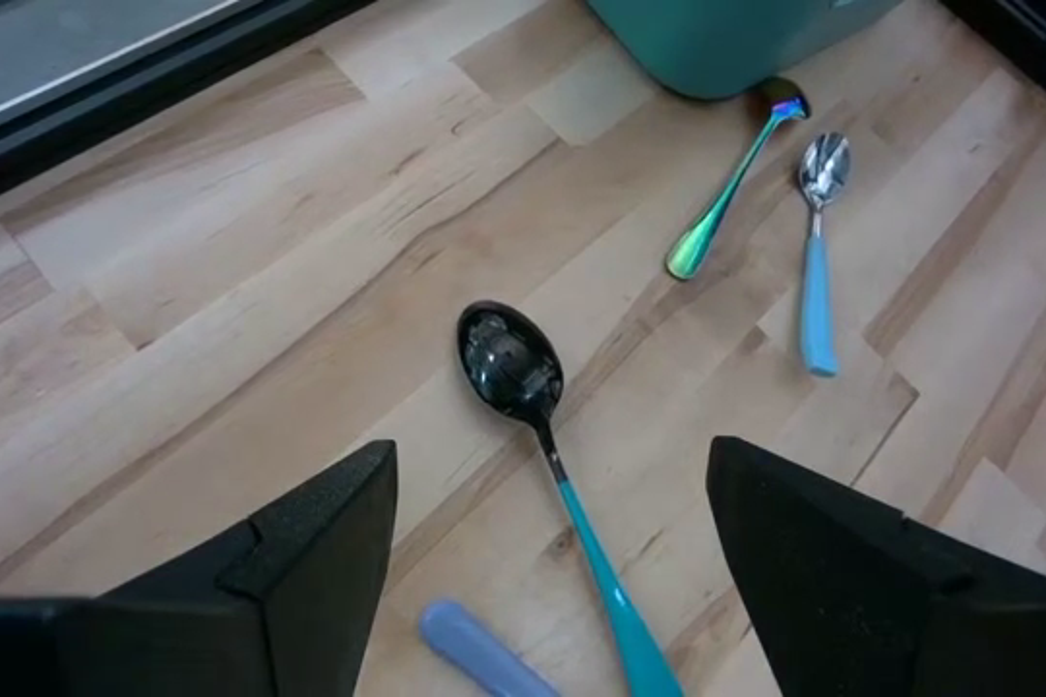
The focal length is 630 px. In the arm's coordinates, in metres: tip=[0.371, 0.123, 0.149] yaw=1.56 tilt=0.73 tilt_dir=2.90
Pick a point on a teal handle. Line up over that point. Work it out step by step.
Teal handle: at (636, 659)
Where the gripper would land: (447, 537)
Gap right in the image: about 0.076 m
Gap up in the image: about -0.047 m
Image right, in the arm's axes = (cos(yaw), sin(yaw)) = (cos(1.56), sin(1.56)) = (0.011, 1.000)
Image up, in the arm's axes = (-sin(yaw), cos(yaw)) = (-1.000, 0.011)
Move = gap right * image right + gap up * image up = 0.076 * (0.011, 1.000) + (-0.047) * (-1.000, 0.011) = (0.048, 0.075) m
New position = tip + move = (0.371, 0.123) + (0.048, 0.075) = (0.419, 0.198) m
Length of the move = sqrt(0.048^2 + 0.075^2) = 0.089 m
Lined up before the move (within 0.02 m)? 0.089 >= 0.02, so no
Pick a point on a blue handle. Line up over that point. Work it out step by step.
Blue handle: at (816, 303)
Where the gripper would land: (447, 537)
Gap right in the image: about 0.188 m
Gap up in the image: about 0.118 m
Image right, in the arm's axes = (cos(yaw), sin(yaw)) = (cos(1.56), sin(1.56)) = (0.011, 1.000)
Image up, in the arm's axes = (-sin(yaw), cos(yaw)) = (-1.000, 0.011)
Move = gap right * image right + gap up * image up = 0.188 * (0.011, 1.000) + 0.118 * (-1.000, 0.011) = (-0.116, 0.189) m
New position = tip + move = (0.371, 0.123) + (-0.116, 0.189) = (0.255, 0.312) m
Length of the move = sqrt((-0.116)^2 + 0.189^2) = 0.222 m
Lined up before the move (within 0.02 m)? 0.222 >= 0.02, so no
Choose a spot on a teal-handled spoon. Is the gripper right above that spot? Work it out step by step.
Teal-handled spoon: at (783, 93)
Where the gripper would land: (447, 537)
Gap right in the image: about 0.194 m
Gap up in the image: about 0.257 m
Image right, in the arm's axes = (cos(yaw), sin(yaw)) = (cos(1.56), sin(1.56)) = (0.011, 1.000)
Image up, in the arm's axes = (-sin(yaw), cos(yaw)) = (-1.000, 0.011)
Move = gap right * image right + gap up * image up = 0.194 * (0.011, 1.000) + 0.257 * (-1.000, 0.011) = (-0.255, 0.197) m
New position = tip + move = (0.371, 0.123) + (-0.255, 0.197) = (0.116, 0.320) m
Length of the move = sqrt((-0.255)^2 + 0.197^2) = 0.322 m
Lined up (within 0.02 m)? 0.322 >= 0.02, so no
